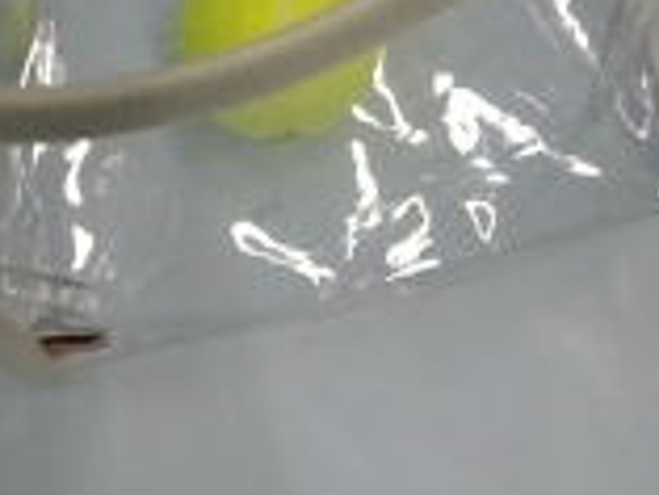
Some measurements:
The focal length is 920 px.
How long would a straight line from the surface at column 484, row 2 to the surface at column 472, row 371 be? Measure in mm. -> 137mm.
Determine the distance from the surface at column 656, row 421 to the surface at column 86, row 157. Measure in mm. -> 217mm.
From this vantage point, how far off is the surface at column 656, row 421? Measure in mm. -> 323mm.
Tell me if the surface at column 585, row 207 is nearer to the camera than 710mm. -> Yes.
Measure how far the surface at column 447, row 73 and the surface at column 585, row 207 are from each other. Measure in mm. -> 69mm.
